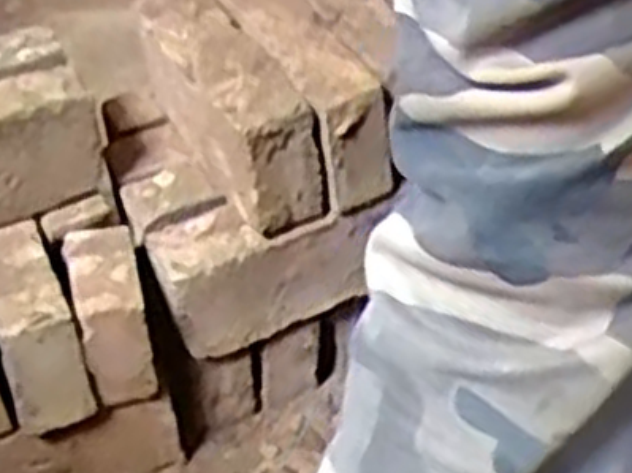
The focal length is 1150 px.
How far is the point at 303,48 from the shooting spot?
0.953m

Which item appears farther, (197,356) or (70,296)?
(197,356)

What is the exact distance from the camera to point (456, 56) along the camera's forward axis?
1.015 feet

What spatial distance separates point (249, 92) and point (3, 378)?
297 mm

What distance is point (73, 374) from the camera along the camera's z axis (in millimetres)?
920

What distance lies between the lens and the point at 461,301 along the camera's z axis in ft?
1.183

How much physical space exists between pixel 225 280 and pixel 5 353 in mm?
182

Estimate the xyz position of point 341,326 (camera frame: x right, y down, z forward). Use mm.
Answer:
(24, 85, 1075)

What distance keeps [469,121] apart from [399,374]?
0.096 meters

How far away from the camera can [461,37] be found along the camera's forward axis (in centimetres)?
30.1

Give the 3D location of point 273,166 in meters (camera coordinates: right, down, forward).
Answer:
(-0.033, -0.054, 0.894)

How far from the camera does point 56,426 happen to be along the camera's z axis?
3.098 ft

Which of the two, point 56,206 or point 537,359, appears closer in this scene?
point 537,359

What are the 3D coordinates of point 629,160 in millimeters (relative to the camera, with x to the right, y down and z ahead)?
(85, -21, 311)

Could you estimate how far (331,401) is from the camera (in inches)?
42.70

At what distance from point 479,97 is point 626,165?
4.4cm

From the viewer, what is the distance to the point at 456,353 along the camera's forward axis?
1.192 feet

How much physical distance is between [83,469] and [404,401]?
688 millimetres

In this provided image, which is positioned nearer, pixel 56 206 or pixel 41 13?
pixel 56 206

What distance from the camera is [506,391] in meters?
0.357

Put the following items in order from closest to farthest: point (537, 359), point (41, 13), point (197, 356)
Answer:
point (537, 359) < point (197, 356) < point (41, 13)

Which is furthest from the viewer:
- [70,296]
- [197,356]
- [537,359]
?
[197,356]

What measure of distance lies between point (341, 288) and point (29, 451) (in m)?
0.304
